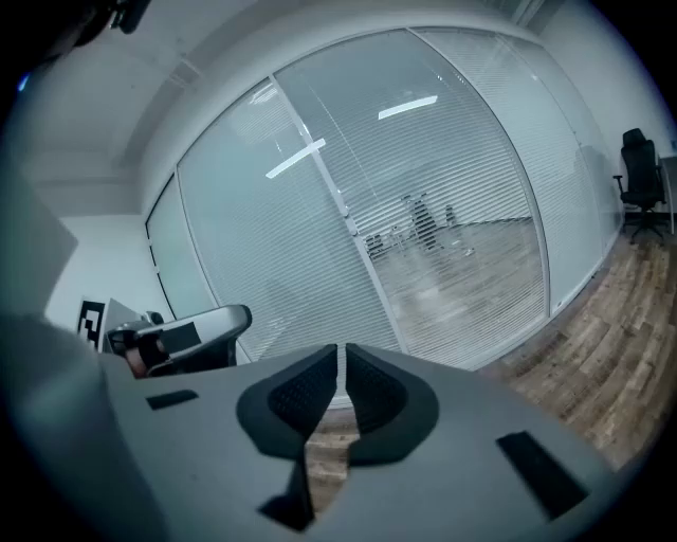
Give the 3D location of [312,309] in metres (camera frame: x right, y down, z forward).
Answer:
(-0.164, 0.246, 0.947)

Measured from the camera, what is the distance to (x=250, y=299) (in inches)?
40.69

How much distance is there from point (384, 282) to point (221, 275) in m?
1.16

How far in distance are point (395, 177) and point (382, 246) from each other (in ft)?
1.22

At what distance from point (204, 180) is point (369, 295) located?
1537mm

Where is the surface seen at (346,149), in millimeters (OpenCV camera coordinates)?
(38, -660, 763)

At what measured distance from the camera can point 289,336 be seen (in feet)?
3.34

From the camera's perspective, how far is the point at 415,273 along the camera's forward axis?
31.50 inches

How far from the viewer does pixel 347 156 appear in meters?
0.77

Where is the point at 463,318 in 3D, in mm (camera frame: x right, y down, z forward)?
(726, 286, 776)

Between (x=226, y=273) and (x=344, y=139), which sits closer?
(x=344, y=139)

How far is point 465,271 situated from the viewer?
2.428 feet

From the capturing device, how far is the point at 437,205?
2.377 ft

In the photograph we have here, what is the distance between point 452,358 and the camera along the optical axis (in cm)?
81.9

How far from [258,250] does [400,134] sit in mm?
1083

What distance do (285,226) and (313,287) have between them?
39.9 centimetres

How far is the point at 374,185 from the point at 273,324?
1.07 meters

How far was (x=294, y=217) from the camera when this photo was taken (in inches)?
34.45

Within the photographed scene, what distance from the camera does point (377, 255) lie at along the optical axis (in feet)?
2.71
